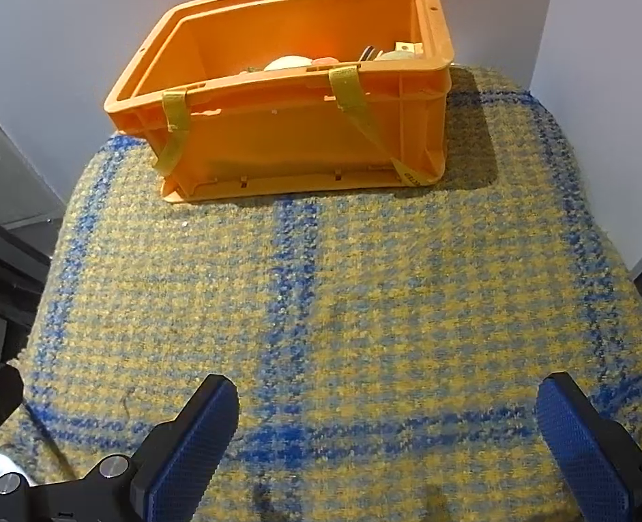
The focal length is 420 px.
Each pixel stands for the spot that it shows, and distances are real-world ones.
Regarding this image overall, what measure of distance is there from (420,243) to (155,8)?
0.504 metres

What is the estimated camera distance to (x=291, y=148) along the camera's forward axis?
1.316 ft

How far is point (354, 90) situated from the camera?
314mm

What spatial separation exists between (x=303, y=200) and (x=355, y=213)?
2.21 inches

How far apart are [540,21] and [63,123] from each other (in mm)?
850

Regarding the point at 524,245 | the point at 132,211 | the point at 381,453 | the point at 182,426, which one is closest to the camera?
the point at 182,426

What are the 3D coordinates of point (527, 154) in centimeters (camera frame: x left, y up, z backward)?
(-23.0, 12.3, -42.3)

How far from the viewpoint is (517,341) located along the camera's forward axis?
0.313 metres

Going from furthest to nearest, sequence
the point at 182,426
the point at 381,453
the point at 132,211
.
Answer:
the point at 132,211
the point at 381,453
the point at 182,426

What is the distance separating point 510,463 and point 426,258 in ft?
0.632

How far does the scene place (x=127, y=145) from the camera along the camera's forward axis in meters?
0.538

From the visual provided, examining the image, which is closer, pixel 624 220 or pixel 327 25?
pixel 624 220

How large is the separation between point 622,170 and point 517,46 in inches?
11.34

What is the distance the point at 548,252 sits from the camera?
0.351 metres

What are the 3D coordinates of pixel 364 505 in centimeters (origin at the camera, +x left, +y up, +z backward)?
(-2.7, -17.8, -26.7)

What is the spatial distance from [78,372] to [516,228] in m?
0.457

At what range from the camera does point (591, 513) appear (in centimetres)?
6.6

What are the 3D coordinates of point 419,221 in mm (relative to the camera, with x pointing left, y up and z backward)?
(-94, 38, -392)

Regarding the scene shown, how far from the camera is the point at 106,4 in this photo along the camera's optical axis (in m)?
0.482

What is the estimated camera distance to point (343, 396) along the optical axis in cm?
31.6

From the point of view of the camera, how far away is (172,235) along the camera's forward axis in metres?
0.434

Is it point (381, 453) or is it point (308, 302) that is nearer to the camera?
point (381, 453)

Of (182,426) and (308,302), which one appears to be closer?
(182,426)
